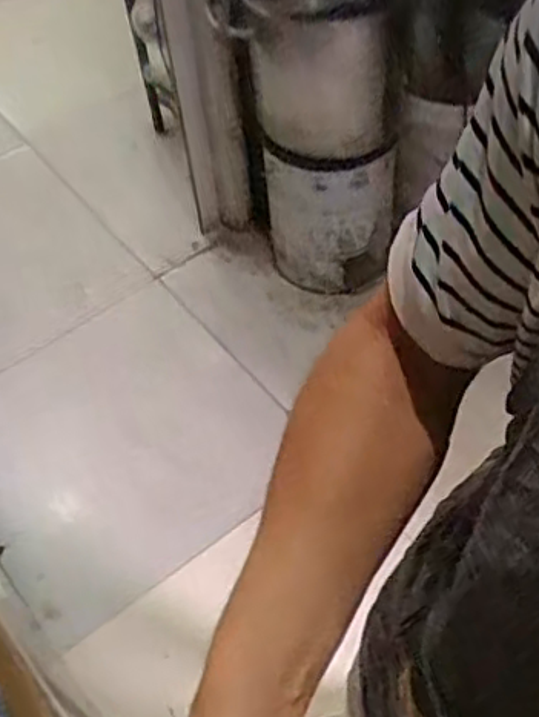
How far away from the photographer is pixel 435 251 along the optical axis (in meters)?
0.402

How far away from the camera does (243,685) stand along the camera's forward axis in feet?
1.272

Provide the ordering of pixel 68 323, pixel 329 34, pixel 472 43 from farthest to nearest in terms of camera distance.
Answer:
1. pixel 68 323
2. pixel 472 43
3. pixel 329 34

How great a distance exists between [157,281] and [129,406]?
11.52 inches

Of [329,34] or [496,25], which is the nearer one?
[329,34]

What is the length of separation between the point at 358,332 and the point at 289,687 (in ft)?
0.613

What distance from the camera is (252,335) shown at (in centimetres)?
205.0

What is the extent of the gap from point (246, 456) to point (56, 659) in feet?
2.036

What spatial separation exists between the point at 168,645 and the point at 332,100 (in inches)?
38.79

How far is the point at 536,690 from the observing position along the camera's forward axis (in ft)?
1.228

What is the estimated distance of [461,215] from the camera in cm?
37.8

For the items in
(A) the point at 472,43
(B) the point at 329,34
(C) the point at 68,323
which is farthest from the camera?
(C) the point at 68,323

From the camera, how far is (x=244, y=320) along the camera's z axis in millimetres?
2046

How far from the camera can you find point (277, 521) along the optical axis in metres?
0.432

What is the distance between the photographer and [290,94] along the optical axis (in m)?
1.472

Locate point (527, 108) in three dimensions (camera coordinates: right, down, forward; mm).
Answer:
(94, -91, 319)

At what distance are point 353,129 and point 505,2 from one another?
45.0 centimetres

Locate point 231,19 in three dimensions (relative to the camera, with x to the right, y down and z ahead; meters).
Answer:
(-0.062, -0.555, 1.455)

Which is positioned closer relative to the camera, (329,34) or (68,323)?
(329,34)

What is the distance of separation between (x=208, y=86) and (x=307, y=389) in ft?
5.049

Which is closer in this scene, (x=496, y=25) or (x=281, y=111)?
(x=281, y=111)

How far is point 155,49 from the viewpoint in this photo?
1908 mm

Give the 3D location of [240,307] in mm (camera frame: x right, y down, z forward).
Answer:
(-68, -118, 2047)
